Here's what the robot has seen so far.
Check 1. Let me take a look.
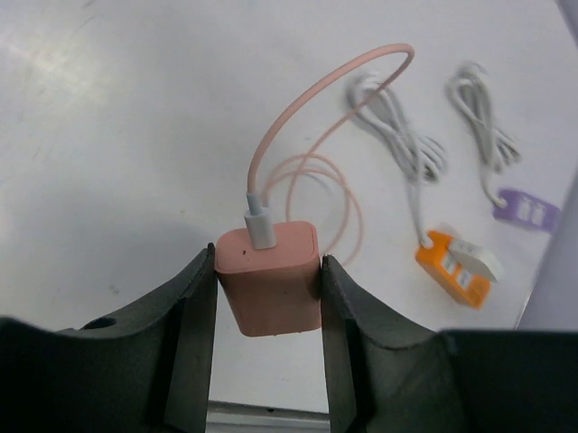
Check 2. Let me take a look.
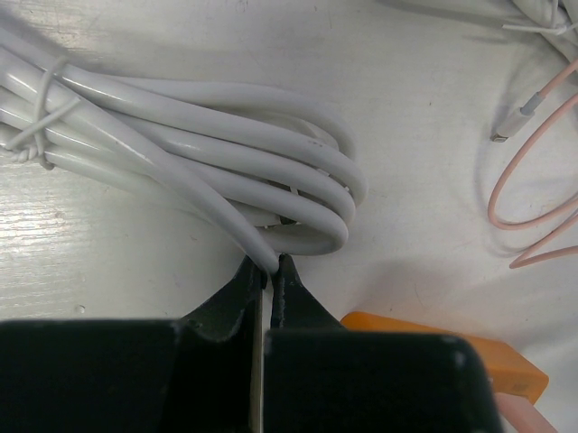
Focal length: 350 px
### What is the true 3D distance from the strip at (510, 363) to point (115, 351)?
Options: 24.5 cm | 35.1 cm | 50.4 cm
24.5 cm

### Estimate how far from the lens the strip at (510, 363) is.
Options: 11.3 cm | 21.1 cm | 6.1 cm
21.1 cm

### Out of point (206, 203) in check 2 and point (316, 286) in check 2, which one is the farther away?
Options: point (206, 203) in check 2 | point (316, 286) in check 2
point (316, 286) in check 2

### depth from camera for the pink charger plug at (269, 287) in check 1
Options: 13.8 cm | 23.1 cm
13.8 cm

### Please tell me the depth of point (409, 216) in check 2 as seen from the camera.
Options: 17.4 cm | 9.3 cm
17.4 cm

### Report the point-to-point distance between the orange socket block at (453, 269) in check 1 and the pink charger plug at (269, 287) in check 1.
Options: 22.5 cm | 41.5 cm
41.5 cm

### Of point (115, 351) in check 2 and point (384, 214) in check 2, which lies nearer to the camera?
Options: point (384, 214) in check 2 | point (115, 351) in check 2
point (115, 351) in check 2

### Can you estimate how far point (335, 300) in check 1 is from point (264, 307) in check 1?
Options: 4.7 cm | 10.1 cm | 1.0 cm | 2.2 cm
4.7 cm

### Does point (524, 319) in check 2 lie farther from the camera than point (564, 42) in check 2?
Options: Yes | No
Yes

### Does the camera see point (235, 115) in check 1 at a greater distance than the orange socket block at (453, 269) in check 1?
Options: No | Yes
No

